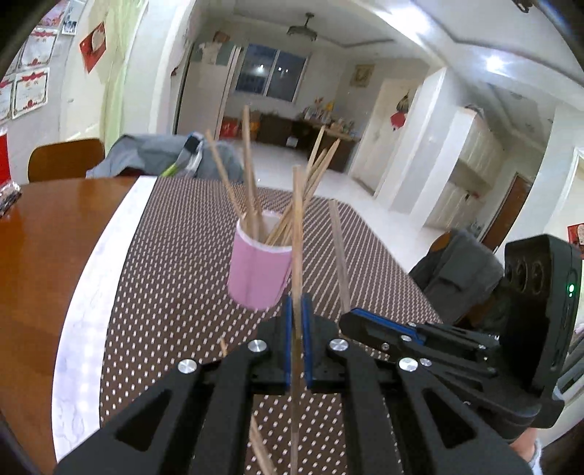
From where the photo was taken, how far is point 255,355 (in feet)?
0.243

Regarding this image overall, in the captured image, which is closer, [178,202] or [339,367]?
[339,367]

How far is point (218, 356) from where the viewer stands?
0.220 m

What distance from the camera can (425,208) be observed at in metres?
2.997

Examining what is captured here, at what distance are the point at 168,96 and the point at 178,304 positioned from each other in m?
2.411

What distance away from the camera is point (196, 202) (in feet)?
1.506

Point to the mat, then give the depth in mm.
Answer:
(164,255), 311 mm

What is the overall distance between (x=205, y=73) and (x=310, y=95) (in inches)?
98.08

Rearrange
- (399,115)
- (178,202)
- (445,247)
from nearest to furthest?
1. (178,202)
2. (445,247)
3. (399,115)

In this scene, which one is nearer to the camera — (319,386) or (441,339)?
(319,386)

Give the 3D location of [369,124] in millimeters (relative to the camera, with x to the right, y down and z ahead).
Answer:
(1305, -2061, 3339)

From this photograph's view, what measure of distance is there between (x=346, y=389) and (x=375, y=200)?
3505 millimetres

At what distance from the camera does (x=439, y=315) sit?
62.8cm

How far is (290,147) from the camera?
4.492 meters

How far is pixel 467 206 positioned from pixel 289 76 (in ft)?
14.376

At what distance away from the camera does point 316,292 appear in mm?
353

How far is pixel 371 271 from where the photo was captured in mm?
445

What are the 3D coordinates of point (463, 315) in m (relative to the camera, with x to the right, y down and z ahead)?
(0.580, 0.246, 0.574)
